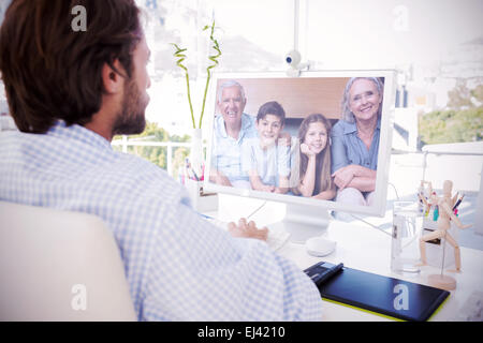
Operator: what depth is the keyboard at
[cm]
Robot: 123.3 cm.
Operator: What's the length of the vector from the surface at (x=306, y=109) to the keyboard located at (x=271, y=240) in cm?
Robot: 34.4 cm.
Operator: So how far is the wooden artist mannequin located at (x=442, y=221) from the pen holder located at (x=439, y=245) in cm?
Robot: 6.9 cm.
